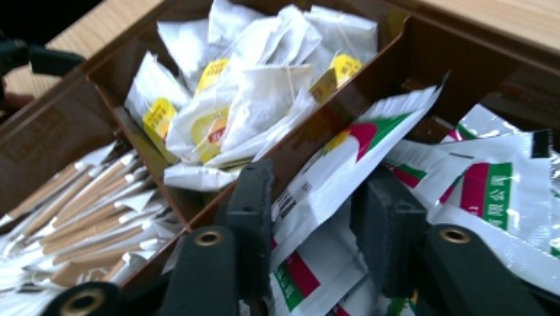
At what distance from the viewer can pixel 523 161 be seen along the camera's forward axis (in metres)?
0.099

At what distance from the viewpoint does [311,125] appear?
0.425 ft

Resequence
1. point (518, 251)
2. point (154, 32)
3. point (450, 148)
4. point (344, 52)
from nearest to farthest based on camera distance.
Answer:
1. point (518, 251)
2. point (450, 148)
3. point (344, 52)
4. point (154, 32)

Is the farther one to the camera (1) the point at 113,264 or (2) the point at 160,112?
(2) the point at 160,112

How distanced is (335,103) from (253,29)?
6.5 centimetres

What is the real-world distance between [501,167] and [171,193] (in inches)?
4.79

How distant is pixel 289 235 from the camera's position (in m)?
0.089

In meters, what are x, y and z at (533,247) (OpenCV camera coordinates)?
(0.070, 0.025, 0.084)

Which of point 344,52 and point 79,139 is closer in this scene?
point 344,52

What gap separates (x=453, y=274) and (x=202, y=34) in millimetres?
183

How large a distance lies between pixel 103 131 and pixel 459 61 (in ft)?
0.664

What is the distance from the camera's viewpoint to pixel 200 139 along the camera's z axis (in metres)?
0.146

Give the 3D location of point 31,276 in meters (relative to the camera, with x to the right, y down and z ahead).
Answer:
(-0.106, 0.050, 0.134)

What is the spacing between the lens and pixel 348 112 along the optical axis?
14.0cm

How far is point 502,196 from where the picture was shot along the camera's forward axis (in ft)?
0.321

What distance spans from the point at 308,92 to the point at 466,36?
0.062 metres

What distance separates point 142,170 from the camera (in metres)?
0.162

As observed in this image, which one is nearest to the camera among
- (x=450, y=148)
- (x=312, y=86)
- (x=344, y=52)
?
(x=450, y=148)

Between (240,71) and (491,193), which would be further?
(240,71)

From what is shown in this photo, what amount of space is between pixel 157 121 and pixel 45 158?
0.077 m

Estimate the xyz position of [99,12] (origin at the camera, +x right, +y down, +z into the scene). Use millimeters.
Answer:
(-199, -161, 352)

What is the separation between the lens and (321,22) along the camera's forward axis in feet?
0.520

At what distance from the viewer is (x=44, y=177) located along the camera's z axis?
19.5 centimetres
